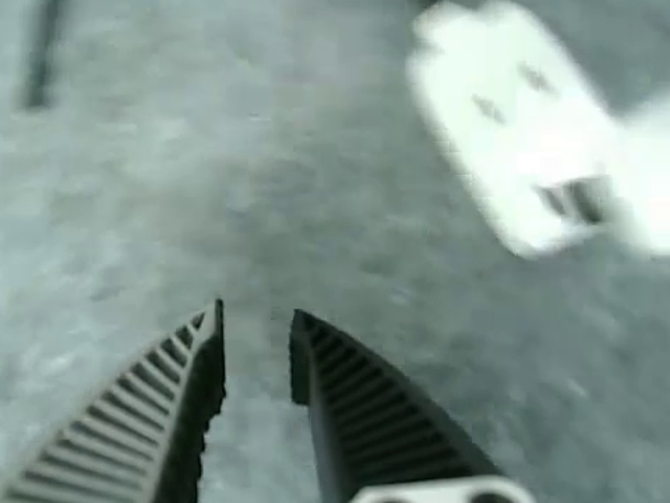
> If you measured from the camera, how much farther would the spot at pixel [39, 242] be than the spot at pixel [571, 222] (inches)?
About 1.1 inches.
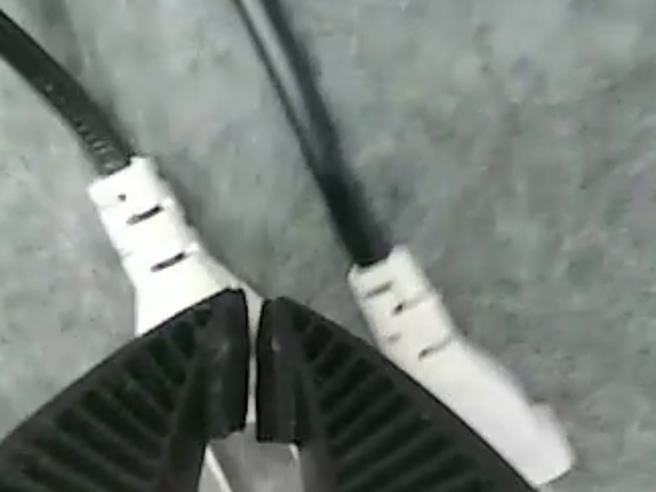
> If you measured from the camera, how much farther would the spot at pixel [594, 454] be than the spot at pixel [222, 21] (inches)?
About 1.2 inches.
